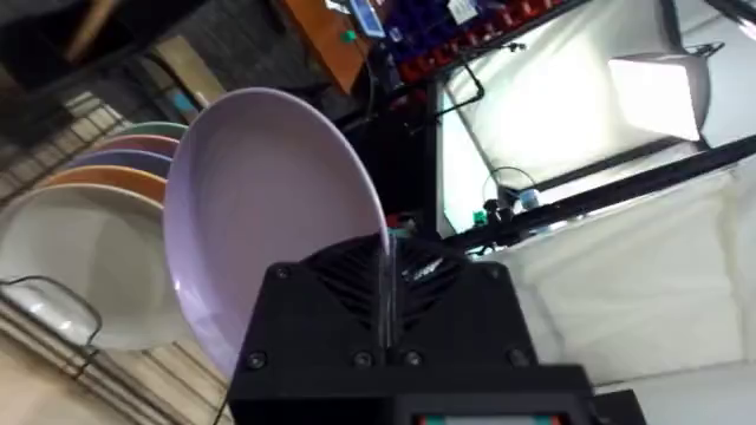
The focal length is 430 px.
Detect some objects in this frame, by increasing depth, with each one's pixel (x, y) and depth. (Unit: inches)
orange plate: [147, 184], 13.8 in
white plate: [104, 244], 14.6 in
green plate: [163, 129], 16.2 in
metal dish rack: [175, 383], 18.9 in
softbox light: [657, 92], 93.4 in

